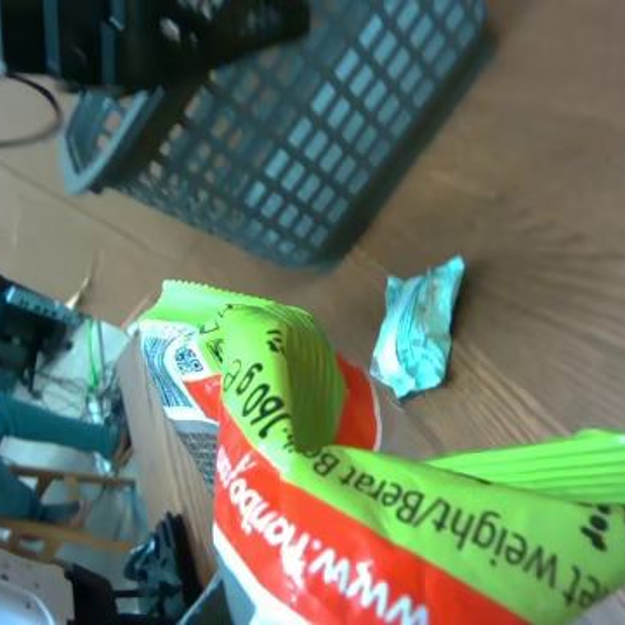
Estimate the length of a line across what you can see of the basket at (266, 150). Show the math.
Actual size ≈ 40.1 cm
Edges: (65, 133), (429, 133)
Size in pixels = 429 - 65 = 364 px
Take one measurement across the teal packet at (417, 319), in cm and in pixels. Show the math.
Actual size ≈ 10.6 cm
Edges: (402, 397), (427, 273)
Size in pixels = √((427 - 402)² + (397 - 273)²) = 126 px
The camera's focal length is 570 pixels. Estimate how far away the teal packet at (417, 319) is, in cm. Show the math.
Depth = focal length × actual size / size in pixels = 570 × 10.6 / 126 = 48.0 cm
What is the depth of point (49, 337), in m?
3.98
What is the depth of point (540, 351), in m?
0.42
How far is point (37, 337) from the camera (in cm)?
392.4
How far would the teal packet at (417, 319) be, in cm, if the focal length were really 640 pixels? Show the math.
Depth = focal length × actual size / size in pixels = 640 × 10.6 / 126 = 53.8 cm
